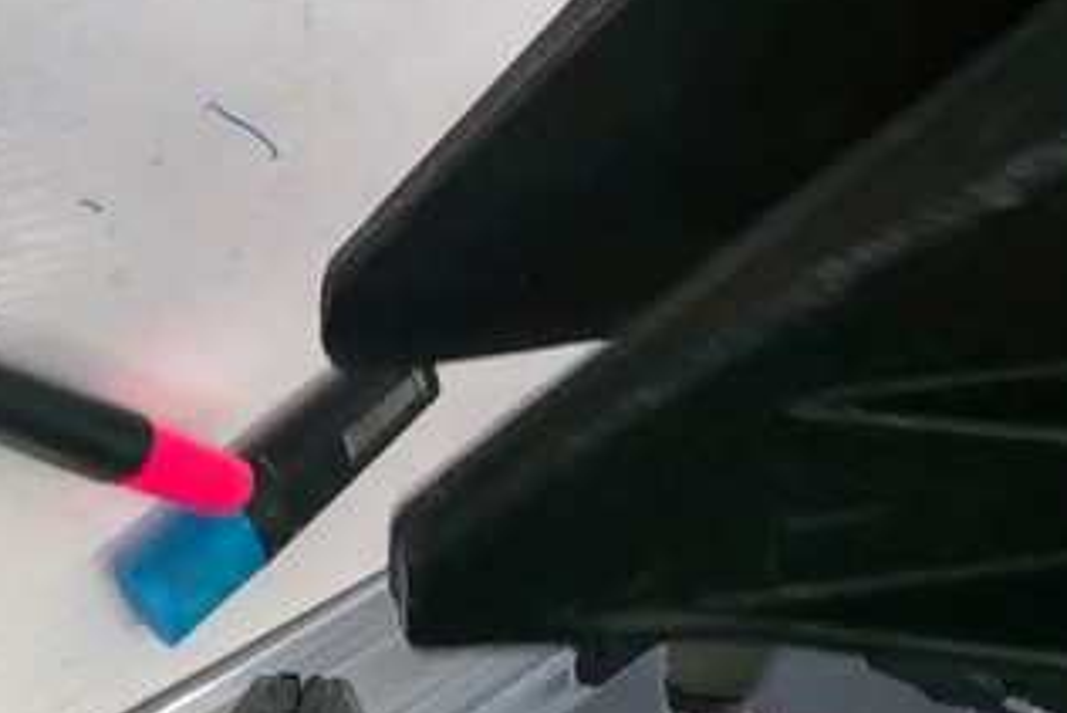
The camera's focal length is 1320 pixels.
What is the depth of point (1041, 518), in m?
0.108
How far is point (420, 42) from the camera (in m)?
0.342
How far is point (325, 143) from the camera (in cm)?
33.0
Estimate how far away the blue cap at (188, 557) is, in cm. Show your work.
Physical size ~ 3.3 cm
Edge pixels: (135, 611), (232, 513)
Size in the image = sqrt((232 - 135)**2 + (611 - 513)**2) = 138 px
Distance = focal length * physical size / size in the image = 1320 * 3.3 / 138 = 31.6 cm
